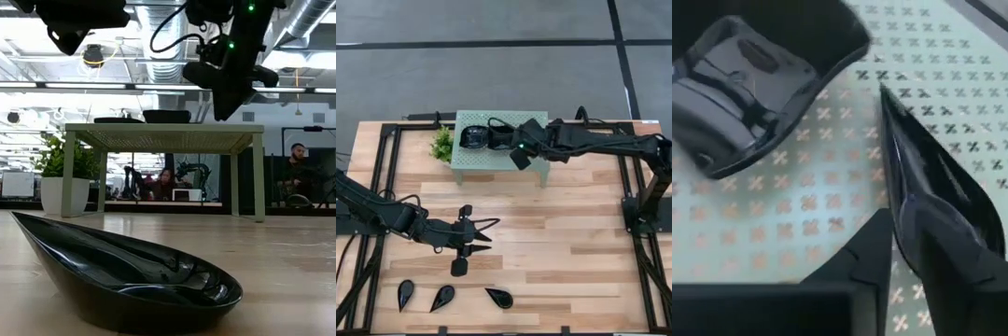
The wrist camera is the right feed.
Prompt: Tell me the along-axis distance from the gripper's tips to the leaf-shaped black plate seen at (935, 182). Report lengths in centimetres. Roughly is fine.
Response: About 2cm, forward only.

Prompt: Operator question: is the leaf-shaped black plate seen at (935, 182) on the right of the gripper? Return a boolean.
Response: True

